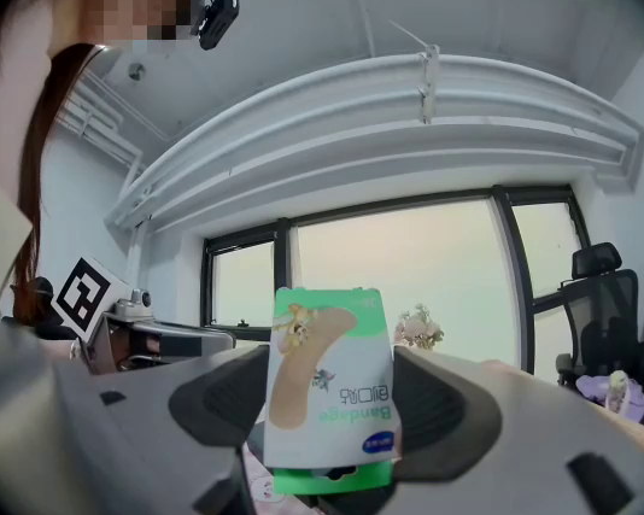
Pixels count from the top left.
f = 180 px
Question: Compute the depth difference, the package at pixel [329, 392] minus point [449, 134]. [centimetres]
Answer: roughly -80.0 cm

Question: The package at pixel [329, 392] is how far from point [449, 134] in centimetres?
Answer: roughly 141.9 cm

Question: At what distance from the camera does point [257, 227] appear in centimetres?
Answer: roughly 156.9 cm

